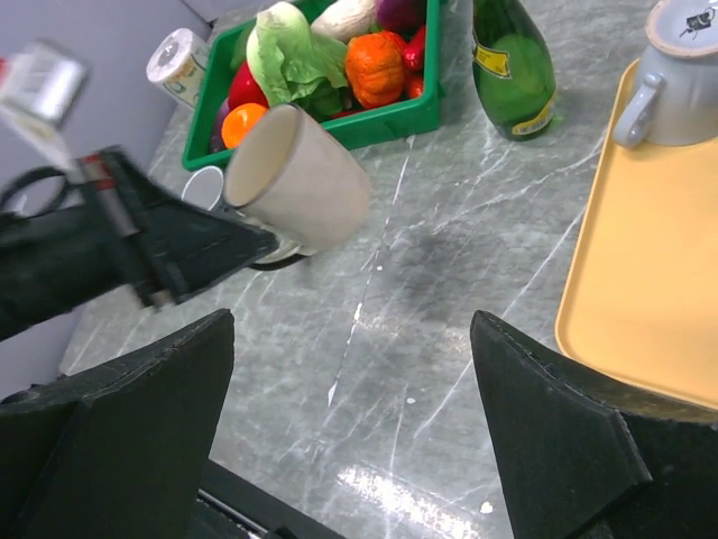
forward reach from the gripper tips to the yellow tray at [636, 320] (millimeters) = 110
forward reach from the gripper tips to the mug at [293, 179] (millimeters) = 151
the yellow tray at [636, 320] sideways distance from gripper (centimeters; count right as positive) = 21.9
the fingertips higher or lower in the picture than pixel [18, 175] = lower
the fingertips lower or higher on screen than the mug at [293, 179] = lower
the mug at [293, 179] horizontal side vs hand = left
